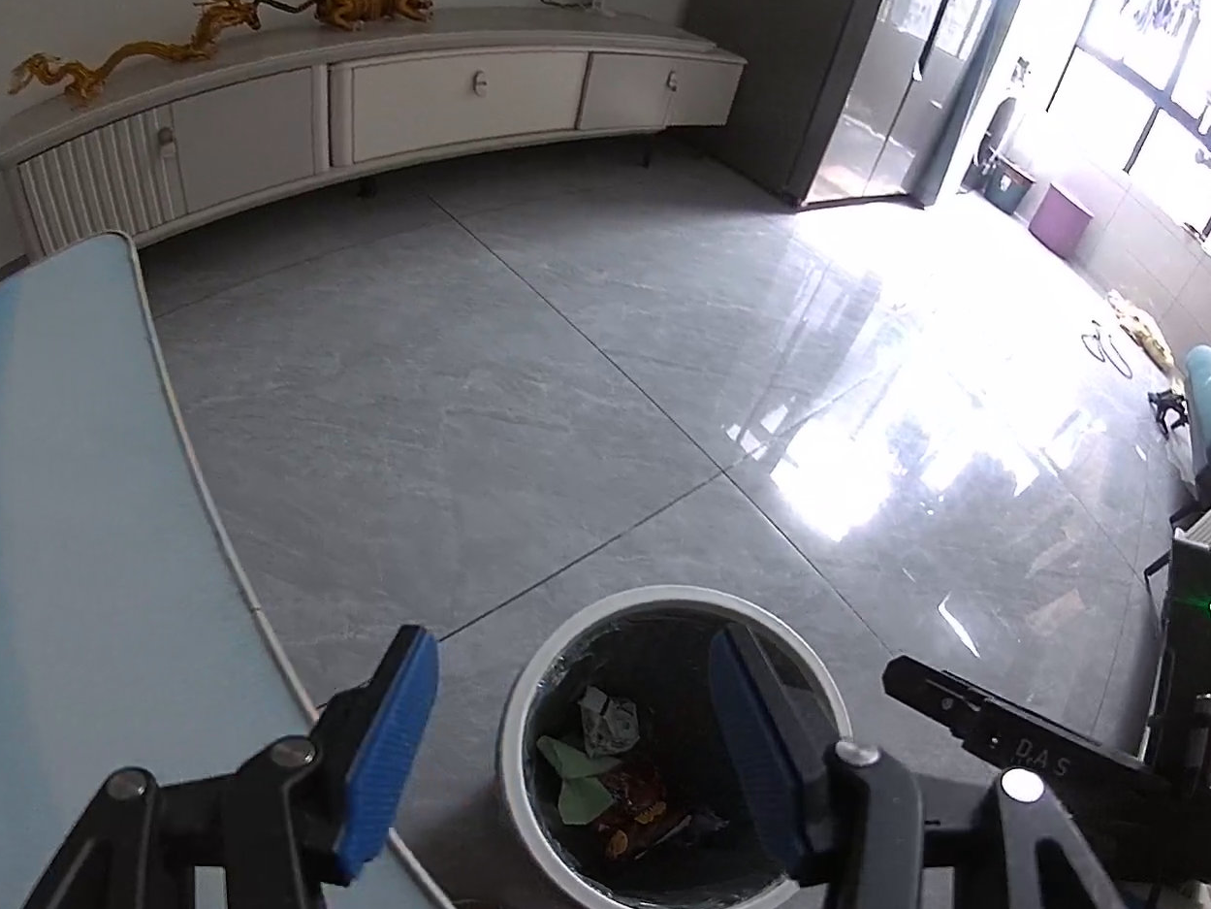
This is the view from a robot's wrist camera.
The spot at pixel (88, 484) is 0.0 cm above the tabletop.
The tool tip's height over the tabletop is 4.8 cm.
